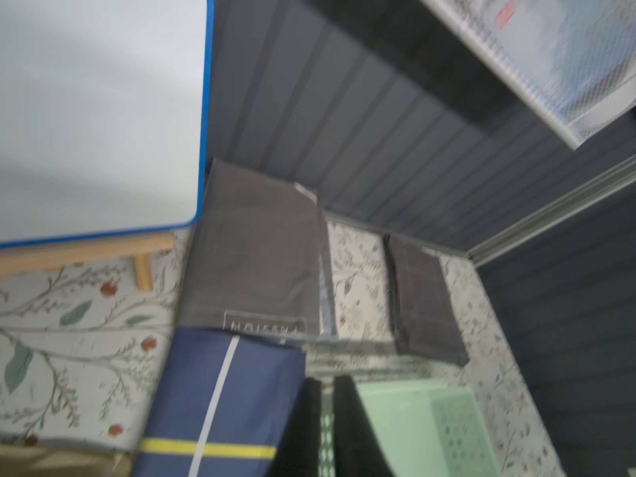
the spot at (603, 446) depth (from camera) = 535 mm
the spot at (202, 116) distance from lens = 241 mm
the spot at (578, 409) distance from lens = 576 mm
sensor-to-spot at (621, 74) distance = 280 mm
